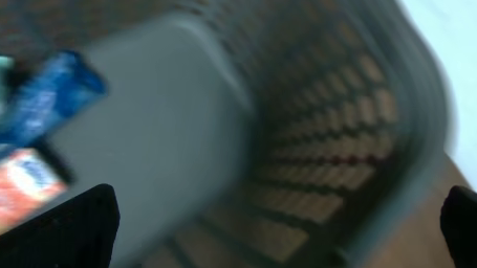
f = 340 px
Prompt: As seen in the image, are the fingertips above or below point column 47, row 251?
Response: The fingertips appear above point column 47, row 251 in the image.

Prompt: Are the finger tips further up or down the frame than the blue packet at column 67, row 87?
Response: In the frame, the finger tips appear further down.

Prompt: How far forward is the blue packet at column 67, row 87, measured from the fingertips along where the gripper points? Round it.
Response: Estimated 24cm.

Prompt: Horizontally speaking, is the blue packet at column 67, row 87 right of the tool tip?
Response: no

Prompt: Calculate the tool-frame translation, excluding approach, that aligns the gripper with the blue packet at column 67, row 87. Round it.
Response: Move 22cm to the left and 9cm down.

